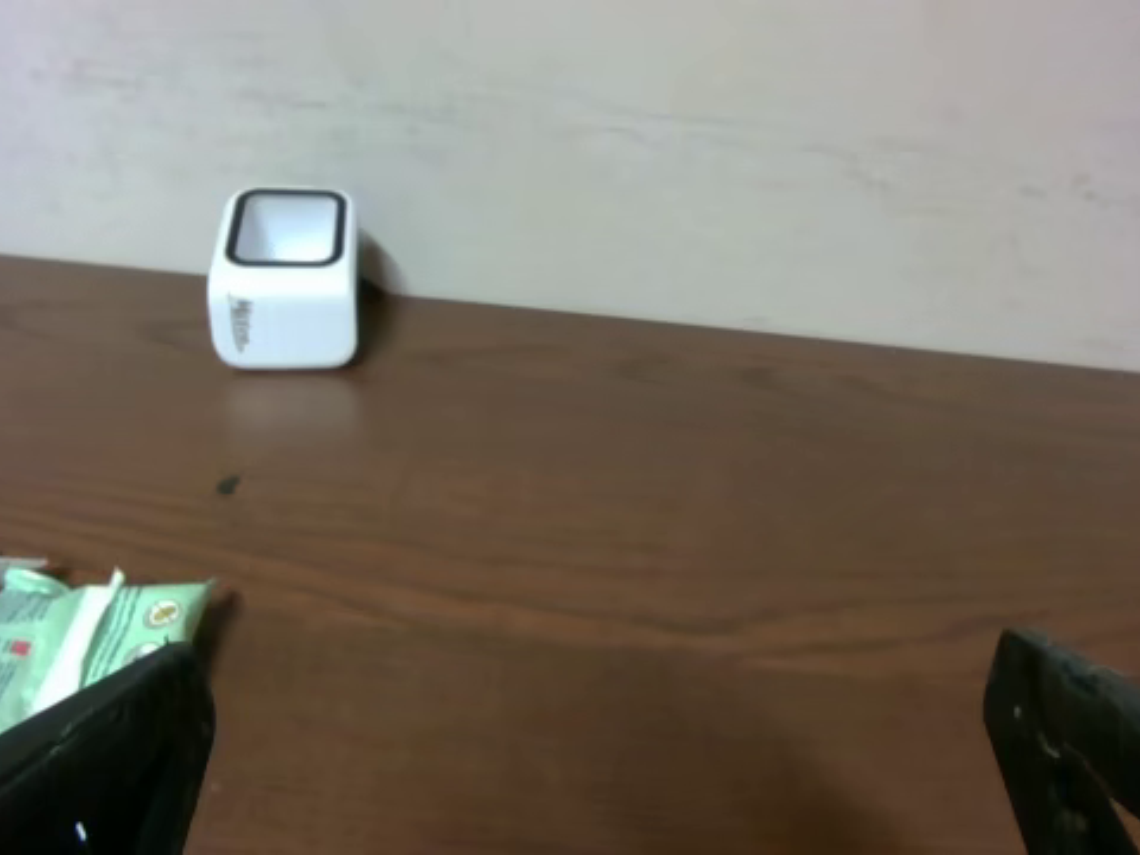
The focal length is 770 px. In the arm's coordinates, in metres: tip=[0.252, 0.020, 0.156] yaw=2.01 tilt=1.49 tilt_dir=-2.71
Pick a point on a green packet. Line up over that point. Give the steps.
Green packet: at (55, 632)
Spot straight below the gripper: below the picture
Offset right in the picture ≈ -0.178 m
Offset up in the picture ≈ 0.131 m
Picture right, in the arm's axes = (cos(yaw), sin(yaw)) = (cos(2.01), sin(2.01)) = (-0.425, 0.905)
Picture up, in the arm's axes = (-sin(yaw), cos(yaw)) = (-0.905, -0.425)
Move = offset right × picture right + offset up × picture up = -0.178 × (-0.425, 0.905) + 0.131 × (-0.905, -0.425) = (-0.043, -0.217) m
Goal = tip + move = (0.252, 0.020) + (-0.043, -0.217) = (0.209, -0.197) m
Length of the move = √((-0.043)² + (-0.217)²) = 0.221 m
Lined up before the move (within 0.02 m)? 0.221 ≥ 0.02, so no
